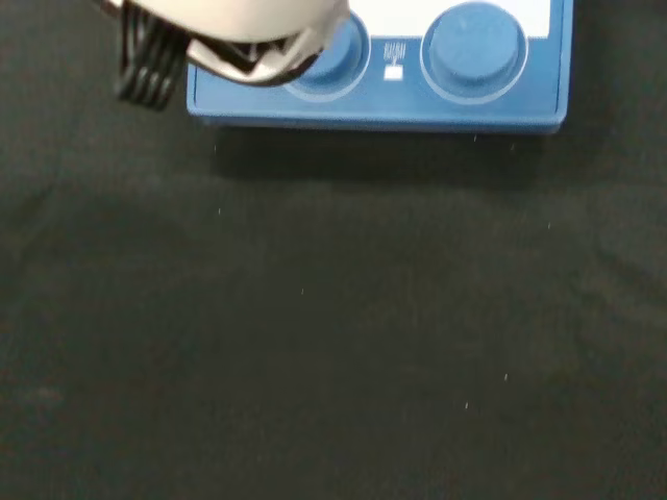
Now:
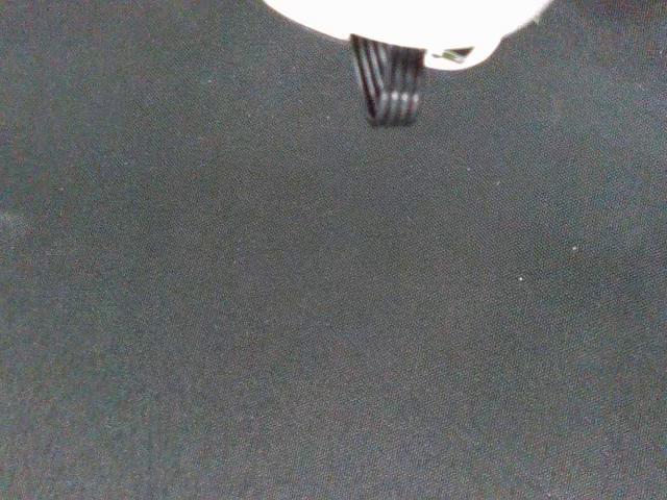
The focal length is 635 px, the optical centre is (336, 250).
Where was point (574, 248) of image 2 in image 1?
[503, 379]
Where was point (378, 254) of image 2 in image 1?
[344, 397]
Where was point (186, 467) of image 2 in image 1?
out of view
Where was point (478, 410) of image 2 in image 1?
out of view
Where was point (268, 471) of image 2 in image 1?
out of view
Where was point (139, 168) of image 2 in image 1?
[147, 343]
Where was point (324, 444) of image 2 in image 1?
out of view
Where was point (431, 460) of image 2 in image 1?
out of view
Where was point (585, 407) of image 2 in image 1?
out of view
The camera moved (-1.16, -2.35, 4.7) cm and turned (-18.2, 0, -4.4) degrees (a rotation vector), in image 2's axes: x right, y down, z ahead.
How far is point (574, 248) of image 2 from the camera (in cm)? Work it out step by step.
In image 1: (503, 379)
Lens distortion: small
Corrected for the turn = (503, 379) rotated by (18.2, 0, 4.4) degrees = (498, 188)
Disparity in x = 498 - 574 = -76 px
Pixels from centre = 498 - 336 = 162 px
Depth = (focal length * move right - pixels from centre * move ahead) / disparity = (635 * (-1.16) - 162 * 4.7) / (-76) = (-736.6 - 761.4) / (-76) = -1498 / (-76) = 19.7 cm
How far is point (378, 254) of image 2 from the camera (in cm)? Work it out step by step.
In image 1: (344, 397)
Lens distortion: small
Corrected for the turn = (344, 397) rotated by (18.2, 0, 4.4) degrees = (340, 193)
Disparity in y = 193 - 254 = -61 px
Pixels from centre = 193 - 250 = -57 px
Depth = (focal length * move down - pixels from centre * move ahead) / disparity = (635 * (-2.35) - (-57) * 4.7) / (-61) = (-1492.25 - (-267.9)) / (-61) = -1224.35 / (-61) = 20.1 cm
